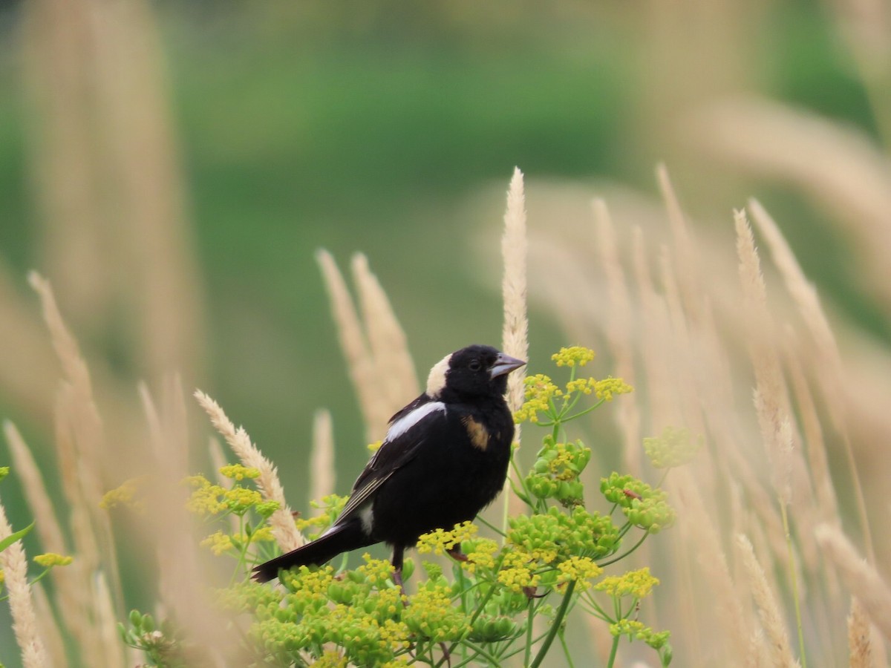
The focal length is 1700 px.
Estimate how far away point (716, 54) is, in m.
0.664
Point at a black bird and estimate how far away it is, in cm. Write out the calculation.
Pixel: (427, 463)
Edges: (266, 580), (523, 361)
Apparent size = sqrt((523 - 266)^2 + (580 - 361)^2) = 338 px
Real size ≈ 14.8 cm
Depth = focal length * real size / apparent size = 1700 * 14.8 / 338 = 74.4 cm
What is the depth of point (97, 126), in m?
0.423
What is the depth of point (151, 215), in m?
0.418
